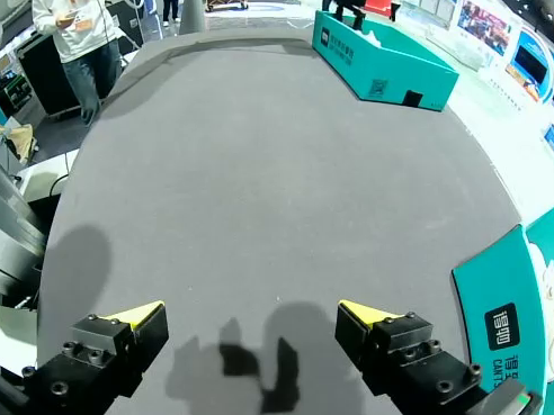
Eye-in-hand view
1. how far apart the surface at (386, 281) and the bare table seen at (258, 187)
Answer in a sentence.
The surface at (386, 281) and the bare table seen at (258, 187) sit about 21.3 centimeters from each other.
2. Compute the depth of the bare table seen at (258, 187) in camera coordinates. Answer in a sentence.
The distance between the camera and the bare table seen at (258, 187) comes out to 32.9 centimeters.
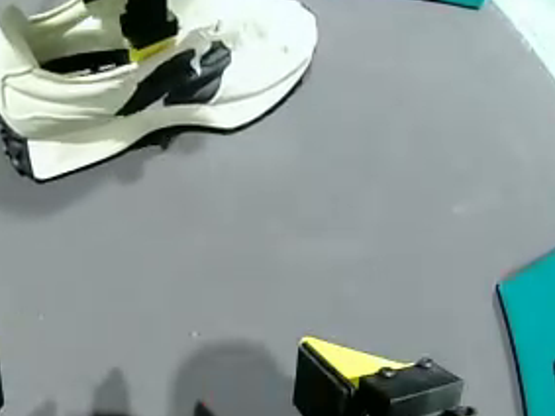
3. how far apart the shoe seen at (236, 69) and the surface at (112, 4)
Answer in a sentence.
The shoe seen at (236, 69) and the surface at (112, 4) sit about 10.3 centimeters from each other.
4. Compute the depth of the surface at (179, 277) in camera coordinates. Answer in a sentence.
The distance between the camera and the surface at (179, 277) comes out to 26.7 centimeters.
